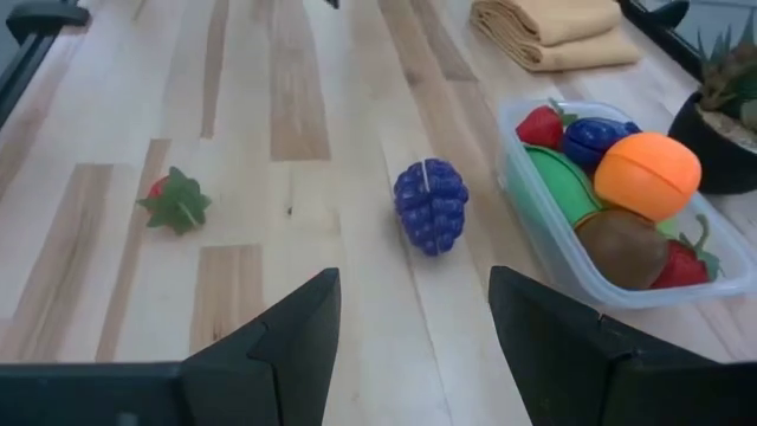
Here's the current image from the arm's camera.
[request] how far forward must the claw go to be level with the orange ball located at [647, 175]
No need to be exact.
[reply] 5 in.
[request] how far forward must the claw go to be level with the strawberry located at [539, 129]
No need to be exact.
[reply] 8 in.
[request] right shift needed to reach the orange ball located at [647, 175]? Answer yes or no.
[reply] Yes.
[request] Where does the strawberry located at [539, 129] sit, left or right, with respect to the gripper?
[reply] Right.
